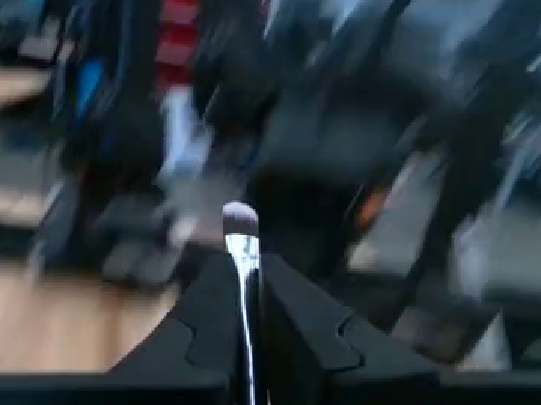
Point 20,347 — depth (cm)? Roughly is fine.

34 centimetres

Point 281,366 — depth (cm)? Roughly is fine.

8 centimetres

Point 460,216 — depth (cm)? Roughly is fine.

54 centimetres

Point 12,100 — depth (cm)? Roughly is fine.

159 centimetres

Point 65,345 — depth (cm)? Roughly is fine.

35 centimetres

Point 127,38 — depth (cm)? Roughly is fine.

41 centimetres

